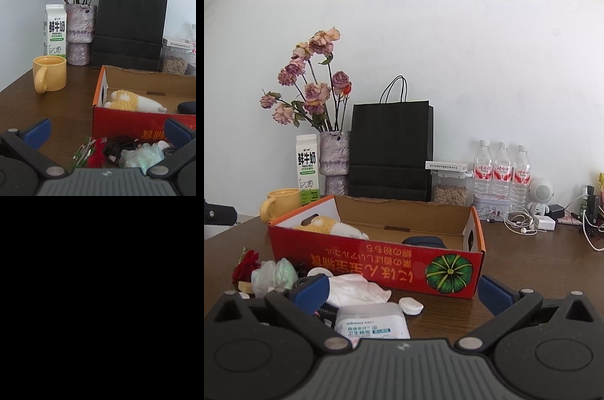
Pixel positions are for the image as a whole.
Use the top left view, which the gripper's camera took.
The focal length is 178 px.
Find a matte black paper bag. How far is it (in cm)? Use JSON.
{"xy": [130, 28], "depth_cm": 63.5}
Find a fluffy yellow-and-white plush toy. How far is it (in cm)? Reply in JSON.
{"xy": [132, 102], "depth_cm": 34.7}
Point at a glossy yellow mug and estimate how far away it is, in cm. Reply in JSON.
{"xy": [49, 74], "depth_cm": 44.2}
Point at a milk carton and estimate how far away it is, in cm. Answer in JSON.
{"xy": [54, 31], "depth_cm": 59.8}
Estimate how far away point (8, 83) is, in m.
0.883
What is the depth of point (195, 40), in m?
0.699
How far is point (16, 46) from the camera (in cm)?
80.7
